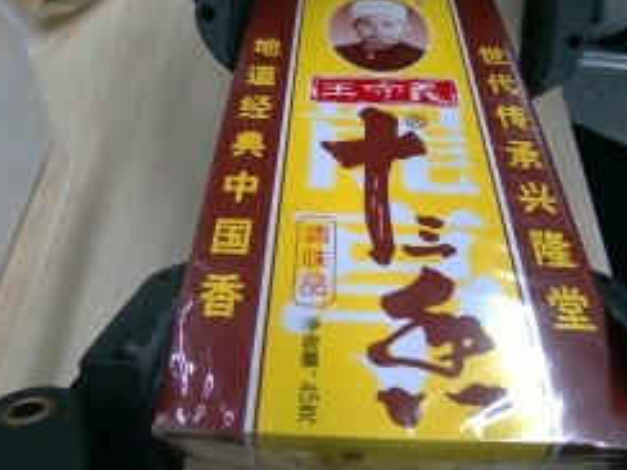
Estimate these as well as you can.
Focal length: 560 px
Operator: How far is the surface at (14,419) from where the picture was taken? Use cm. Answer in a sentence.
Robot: The camera sees the surface at (14,419) at a depth of 6.1cm.
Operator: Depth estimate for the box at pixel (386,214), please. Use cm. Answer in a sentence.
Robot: In camera coordinates, the box at pixel (386,214) has a depth of 7.9cm.
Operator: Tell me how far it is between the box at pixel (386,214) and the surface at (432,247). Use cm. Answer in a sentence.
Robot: The distance from the box at pixel (386,214) to the surface at (432,247) is 0.8cm.
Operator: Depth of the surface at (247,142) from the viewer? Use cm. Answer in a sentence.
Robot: Along the camera's viewing axis, the surface at (247,142) is 8.9cm out.
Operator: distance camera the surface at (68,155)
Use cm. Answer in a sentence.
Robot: The surface at (68,155) is at a depth of 23.8cm.
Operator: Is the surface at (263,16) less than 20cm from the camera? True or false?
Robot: True.
